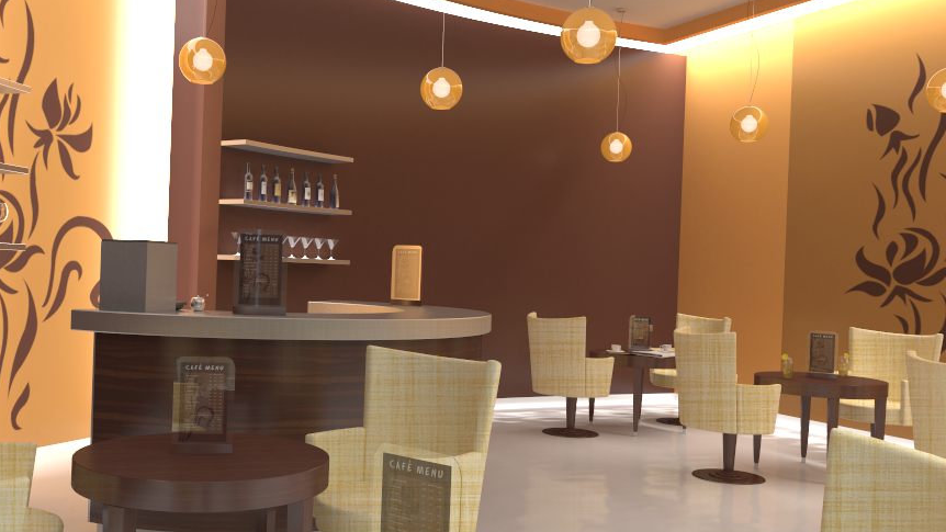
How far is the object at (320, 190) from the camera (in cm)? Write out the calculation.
Edges: (319, 173), (319, 207)
Real span ≈ 28.9 cm
Span in the image = 207 − 173 = 34 px
Focal length ≈ 970 px
Depth = focal length × real span / span in the image = 970 × 28.9 / 34 = 824.5 cm
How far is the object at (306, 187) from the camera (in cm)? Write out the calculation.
Edges: (307, 171), (305, 206)
Real span ≈ 28.7 cm
Span in the image = √((307 − 305)² + (206 − 171)²) = 35 px
Depth = focal length × real span / span in the image = 970 × 28.7 / 35 = 795.4 cm
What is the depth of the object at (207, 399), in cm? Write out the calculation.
Edges: (205, 356), (201, 453)
Real span ≈ 33.6 cm
Span in the image = √((205 − 201)² + (453 − 356)²) = 97 px
Depth = focal length × real span / span in the image = 970 × 33.6 / 97 = 336.0 cm
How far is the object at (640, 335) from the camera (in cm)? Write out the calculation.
Edges: (641, 316), (639, 350)
Real span ≈ 30.5 cm
Span in the image = √((641 − 639)² + (350 − 316)²) = 34 px
Depth = focal length × real span / span in the image = 970 × 30.5 / 34 = 870.1 cm
